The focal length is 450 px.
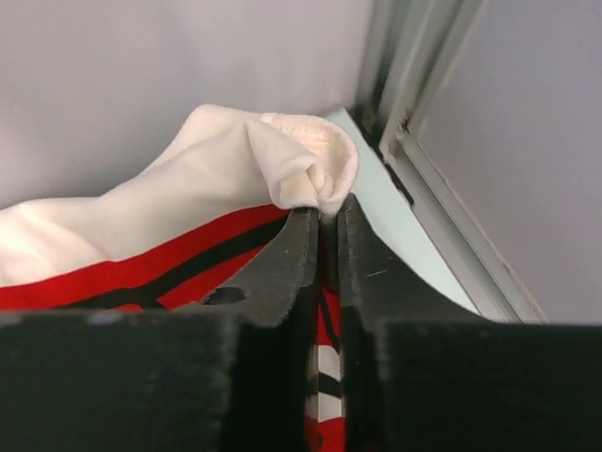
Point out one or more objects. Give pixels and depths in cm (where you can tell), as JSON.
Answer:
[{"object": "white Coca-Cola t-shirt", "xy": [130, 224], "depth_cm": 17.6}, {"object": "metal corner post", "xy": [413, 43]}, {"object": "enclosure wall", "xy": [130, 21], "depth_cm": 12.9}]

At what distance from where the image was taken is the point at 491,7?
15.5 cm

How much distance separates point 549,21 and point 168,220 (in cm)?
15.0

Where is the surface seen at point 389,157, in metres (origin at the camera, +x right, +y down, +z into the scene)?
(0.050, -0.038, 0.247)

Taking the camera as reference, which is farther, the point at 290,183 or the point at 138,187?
the point at 138,187

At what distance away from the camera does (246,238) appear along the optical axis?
173mm

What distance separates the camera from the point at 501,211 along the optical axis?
0.689 feet

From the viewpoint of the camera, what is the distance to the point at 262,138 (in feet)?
0.479

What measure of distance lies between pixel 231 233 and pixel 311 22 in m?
0.086

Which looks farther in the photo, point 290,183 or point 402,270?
point 290,183

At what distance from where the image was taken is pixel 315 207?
0.131 m

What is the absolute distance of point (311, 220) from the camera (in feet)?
0.399

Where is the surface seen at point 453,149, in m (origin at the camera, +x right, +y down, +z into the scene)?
(0.077, -0.039, 0.220)

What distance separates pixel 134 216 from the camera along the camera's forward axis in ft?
0.573

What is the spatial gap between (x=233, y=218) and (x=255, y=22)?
0.071 metres

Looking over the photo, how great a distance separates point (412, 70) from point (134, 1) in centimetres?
11.7

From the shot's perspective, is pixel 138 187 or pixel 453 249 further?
pixel 453 249

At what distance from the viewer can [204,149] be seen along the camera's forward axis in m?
0.164
